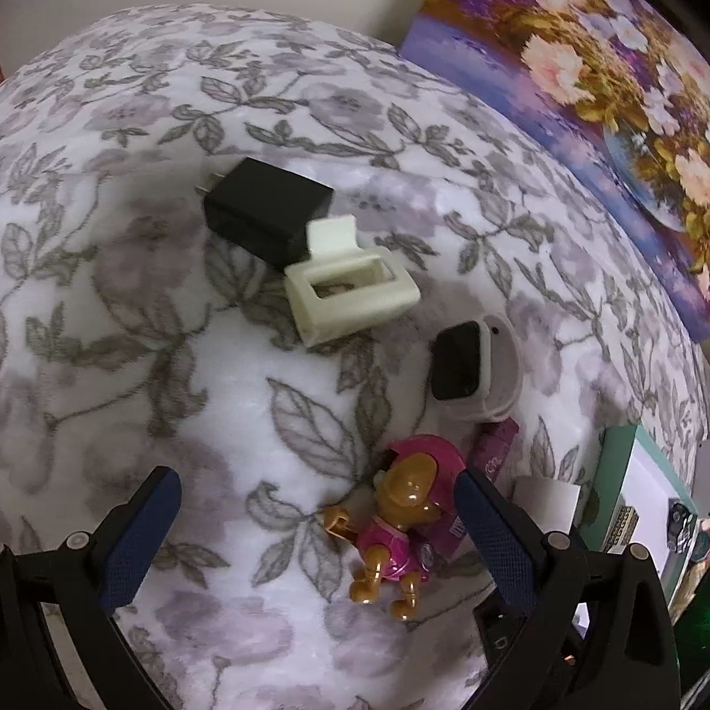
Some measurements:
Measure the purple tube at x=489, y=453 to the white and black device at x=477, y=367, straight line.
It's about 4.9 cm.
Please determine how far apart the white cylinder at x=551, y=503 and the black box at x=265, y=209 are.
It comes to 20.5 cm.
